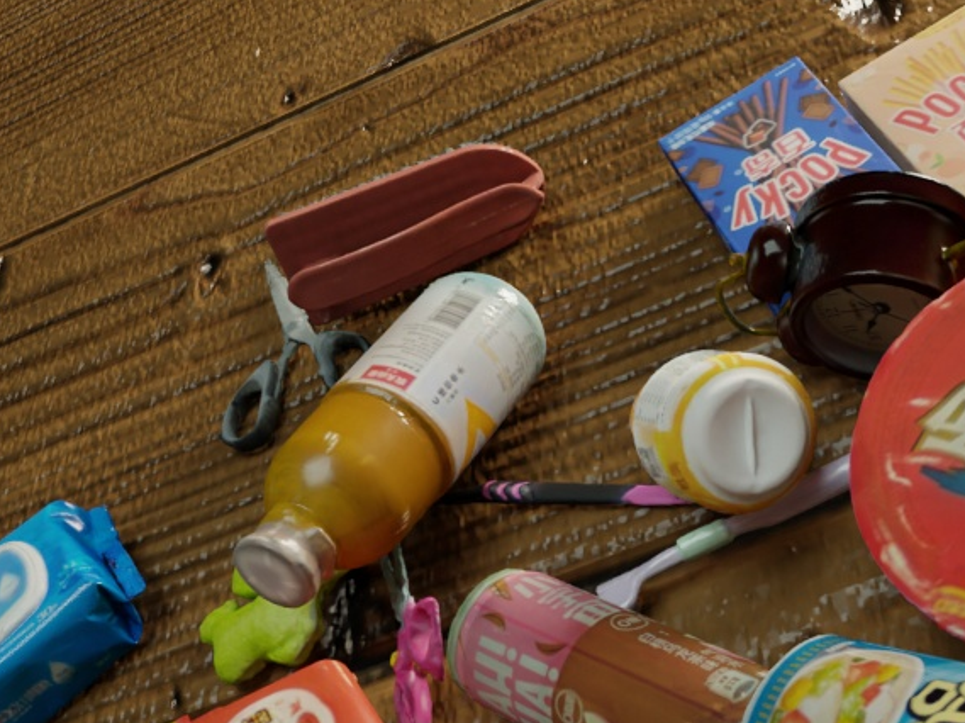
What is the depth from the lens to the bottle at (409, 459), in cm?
68.9
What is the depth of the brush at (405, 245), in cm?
82.1
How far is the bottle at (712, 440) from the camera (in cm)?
63.2
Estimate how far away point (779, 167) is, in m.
0.738
